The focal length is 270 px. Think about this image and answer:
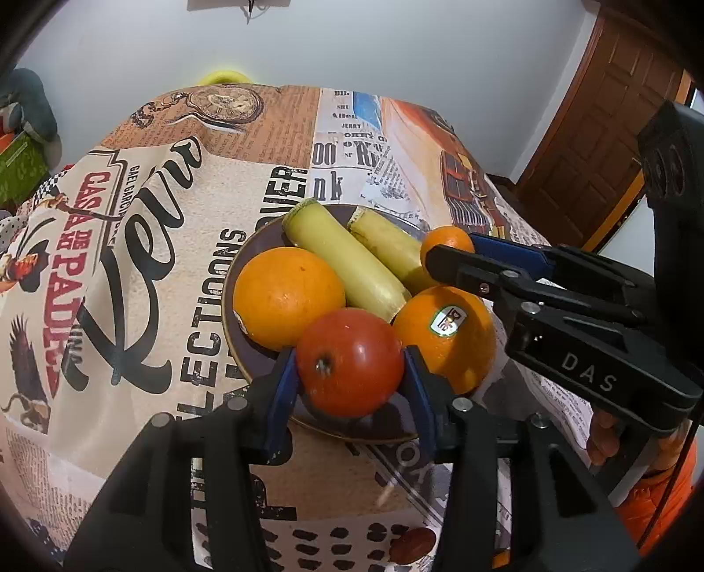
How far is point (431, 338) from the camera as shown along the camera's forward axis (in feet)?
0.420

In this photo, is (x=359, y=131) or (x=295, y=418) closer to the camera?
(x=295, y=418)

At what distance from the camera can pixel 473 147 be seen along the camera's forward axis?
4.980 ft

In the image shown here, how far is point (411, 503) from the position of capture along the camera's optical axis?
0.379 ft

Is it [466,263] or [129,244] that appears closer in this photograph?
[466,263]

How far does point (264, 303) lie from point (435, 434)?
3.82 inches

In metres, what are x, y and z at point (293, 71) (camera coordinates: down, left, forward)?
(-0.895, 0.250, 0.862)

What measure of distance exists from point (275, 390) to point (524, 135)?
2.253 m

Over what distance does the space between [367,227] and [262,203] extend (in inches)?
4.39

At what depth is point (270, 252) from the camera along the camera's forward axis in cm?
14.5

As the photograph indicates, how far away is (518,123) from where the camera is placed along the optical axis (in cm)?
139.6

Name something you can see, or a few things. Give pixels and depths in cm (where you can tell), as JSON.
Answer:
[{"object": "wooden door", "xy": [603, 145]}, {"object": "dark round plate", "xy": [246, 259]}, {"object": "newspaper-print cloth", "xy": [144, 247], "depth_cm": 16.4}, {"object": "red tomato", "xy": [350, 362], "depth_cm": 9.6}]

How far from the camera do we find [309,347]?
4.12 inches

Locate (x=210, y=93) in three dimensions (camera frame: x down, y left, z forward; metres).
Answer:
(-0.300, 0.225, 0.304)

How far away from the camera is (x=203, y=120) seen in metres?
0.272

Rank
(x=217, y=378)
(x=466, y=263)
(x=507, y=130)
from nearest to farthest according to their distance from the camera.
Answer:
1. (x=466, y=263)
2. (x=217, y=378)
3. (x=507, y=130)

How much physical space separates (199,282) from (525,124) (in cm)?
217.8

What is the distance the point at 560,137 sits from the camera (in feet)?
4.268
